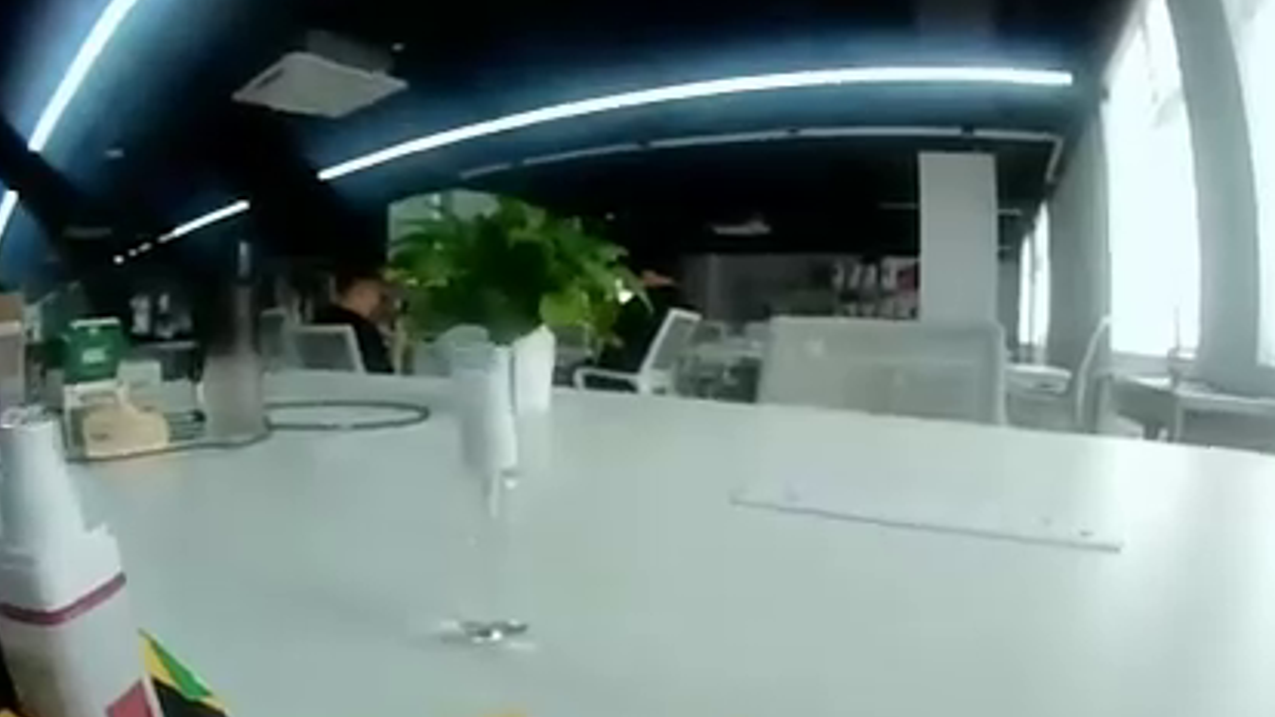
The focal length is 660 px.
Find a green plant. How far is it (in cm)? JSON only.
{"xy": [506, 269], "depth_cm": 84.3}
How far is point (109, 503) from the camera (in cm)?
38.8
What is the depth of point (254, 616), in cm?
25.8
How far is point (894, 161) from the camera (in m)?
4.726
